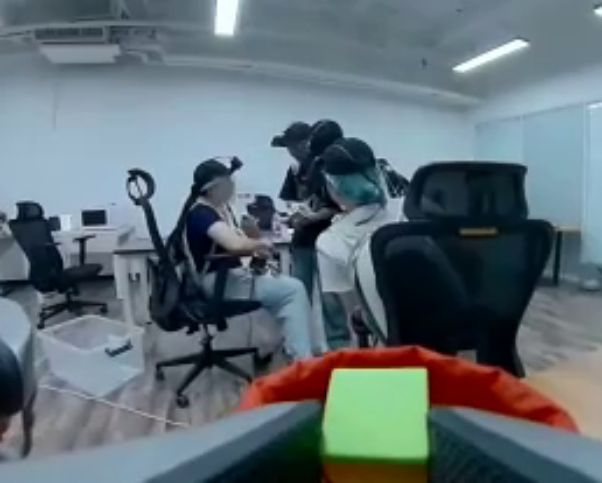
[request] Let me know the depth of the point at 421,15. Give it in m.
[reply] 3.95 metres
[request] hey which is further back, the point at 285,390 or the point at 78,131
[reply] the point at 78,131
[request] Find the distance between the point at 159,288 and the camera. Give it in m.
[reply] 1.95 metres
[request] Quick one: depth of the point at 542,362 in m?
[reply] 1.88 metres
